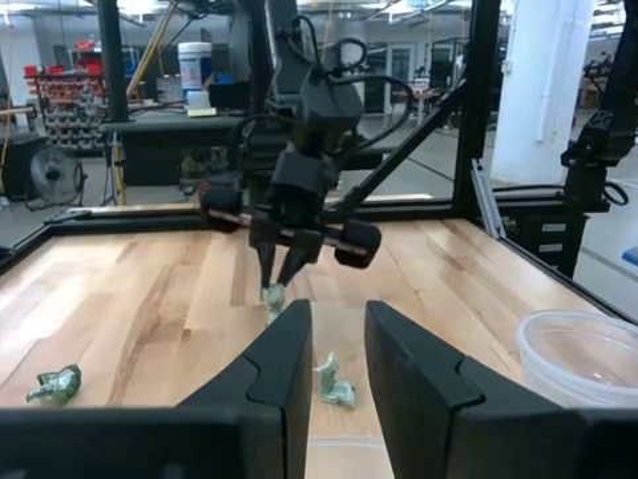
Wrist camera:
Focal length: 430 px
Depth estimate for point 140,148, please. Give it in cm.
Its depth is about 105.0 centimetres.
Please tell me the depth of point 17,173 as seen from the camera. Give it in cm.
Approximately 326.2 centimetres.
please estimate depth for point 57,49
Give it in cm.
I'd estimate 379.0 centimetres.
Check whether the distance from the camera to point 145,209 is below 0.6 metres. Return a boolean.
false
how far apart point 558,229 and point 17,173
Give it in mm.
roughly 3749 millimetres
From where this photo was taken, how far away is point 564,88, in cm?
329.0 centimetres or so.
